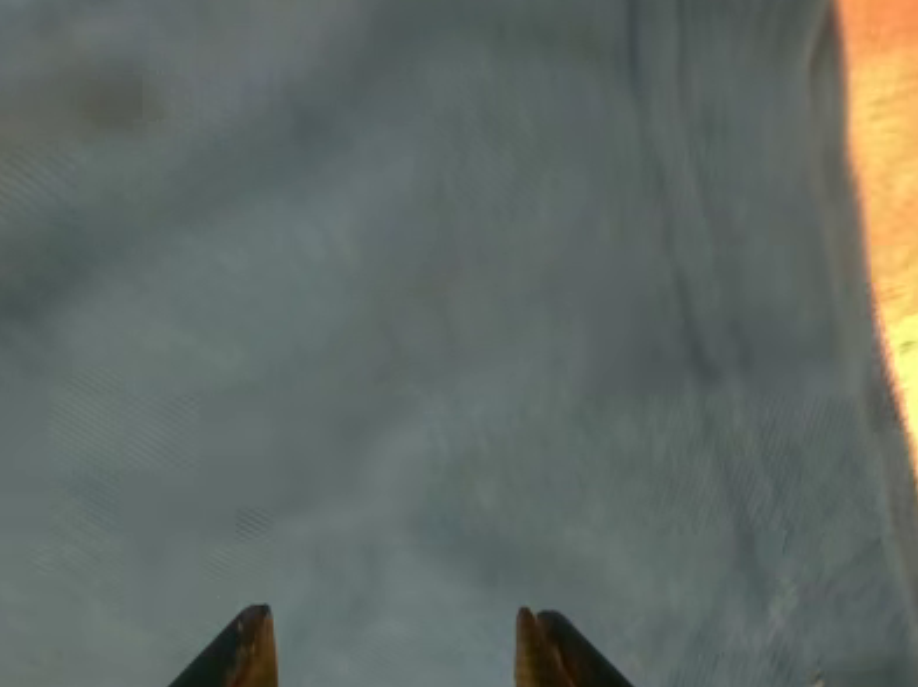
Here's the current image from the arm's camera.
| the cloth near (260, 297) left/right of gripper | left |
| the cloth near (260, 297) along-axis offset from the fingertips (centimeters) | 4.5 |
| the cloth near (260, 297) offset above or below gripper aim (wrist camera) (centimeters) | up: 3.0 |
